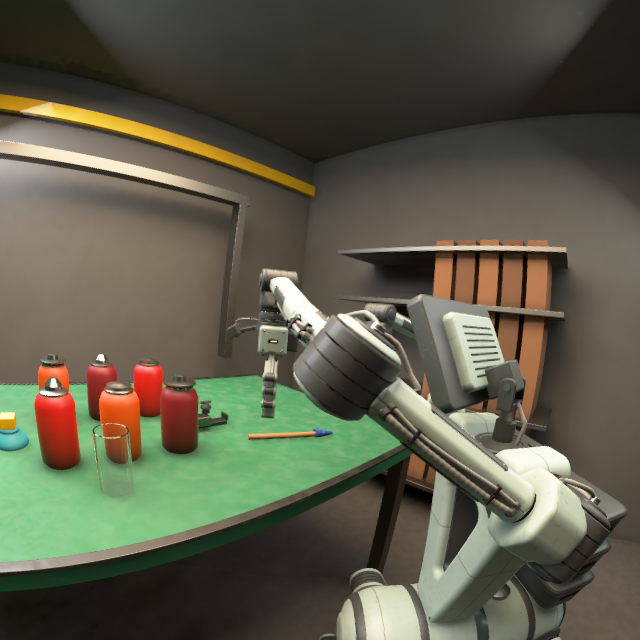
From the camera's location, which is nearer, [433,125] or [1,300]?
[1,300]

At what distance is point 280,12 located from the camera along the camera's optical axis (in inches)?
42.69

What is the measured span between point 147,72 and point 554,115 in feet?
8.690

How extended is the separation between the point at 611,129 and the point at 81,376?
12.121ft

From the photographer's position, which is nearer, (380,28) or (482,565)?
(482,565)

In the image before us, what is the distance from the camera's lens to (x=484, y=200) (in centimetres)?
186.2

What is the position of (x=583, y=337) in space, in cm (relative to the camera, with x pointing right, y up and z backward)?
(147.9, -9.8, -142.7)

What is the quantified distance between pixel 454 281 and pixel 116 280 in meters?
2.061

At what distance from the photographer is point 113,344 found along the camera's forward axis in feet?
6.087

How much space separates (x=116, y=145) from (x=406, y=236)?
84.43 inches

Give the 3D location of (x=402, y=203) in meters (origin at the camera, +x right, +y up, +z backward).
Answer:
(0.618, 0.873, -2.303)

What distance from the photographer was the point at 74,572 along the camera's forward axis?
0.287m

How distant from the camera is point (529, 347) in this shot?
4.434 feet

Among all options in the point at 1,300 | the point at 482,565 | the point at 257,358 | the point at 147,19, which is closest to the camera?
the point at 482,565

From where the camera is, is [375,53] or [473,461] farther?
[375,53]

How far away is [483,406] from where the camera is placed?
1.517 m

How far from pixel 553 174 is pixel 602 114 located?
1.987 feet

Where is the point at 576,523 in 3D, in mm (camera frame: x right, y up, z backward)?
(264, -210, -218)

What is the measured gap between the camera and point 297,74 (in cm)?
161.4

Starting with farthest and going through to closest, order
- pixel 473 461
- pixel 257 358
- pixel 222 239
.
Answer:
pixel 257 358 → pixel 222 239 → pixel 473 461

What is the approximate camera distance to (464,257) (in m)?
1.605

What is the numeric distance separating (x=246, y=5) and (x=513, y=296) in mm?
1940

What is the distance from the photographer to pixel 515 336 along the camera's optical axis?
140.5 cm
